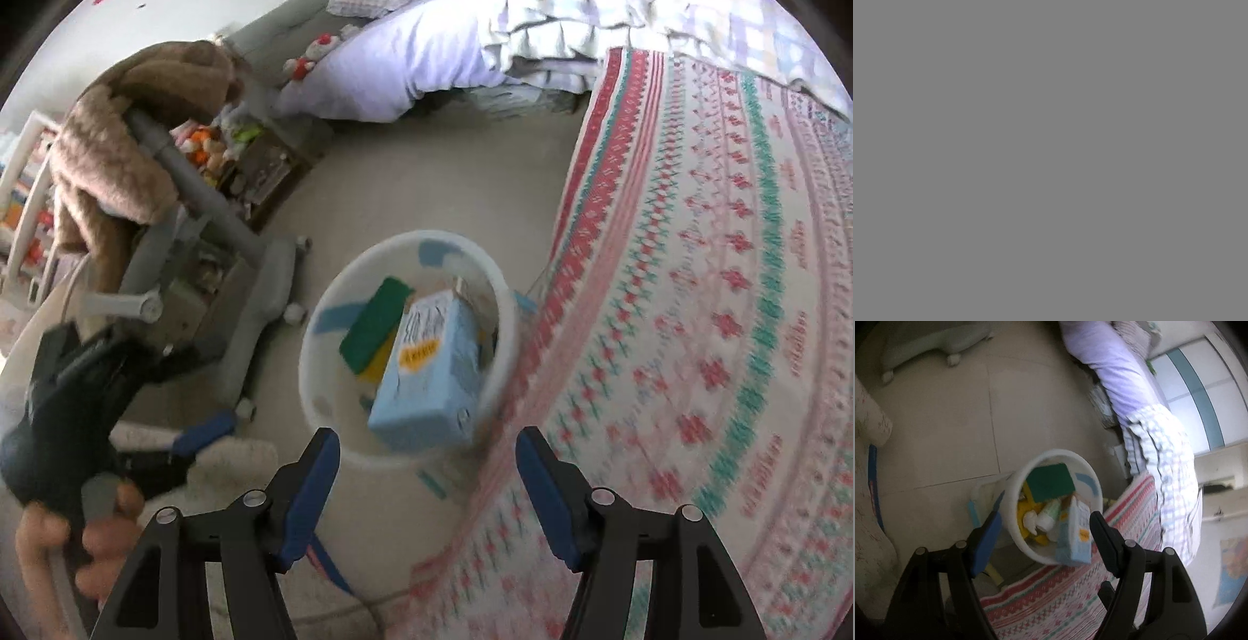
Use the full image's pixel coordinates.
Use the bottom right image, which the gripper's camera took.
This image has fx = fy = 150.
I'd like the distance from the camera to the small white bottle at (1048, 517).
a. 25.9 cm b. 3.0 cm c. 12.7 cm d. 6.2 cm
a

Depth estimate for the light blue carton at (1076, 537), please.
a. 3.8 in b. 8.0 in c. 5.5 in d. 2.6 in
b

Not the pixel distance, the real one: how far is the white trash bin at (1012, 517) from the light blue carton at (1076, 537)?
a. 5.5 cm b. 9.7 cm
b

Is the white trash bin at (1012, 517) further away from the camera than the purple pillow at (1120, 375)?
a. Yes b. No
b

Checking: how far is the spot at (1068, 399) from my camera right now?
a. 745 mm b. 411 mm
a

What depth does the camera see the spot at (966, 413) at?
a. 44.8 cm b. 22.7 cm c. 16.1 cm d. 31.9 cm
a

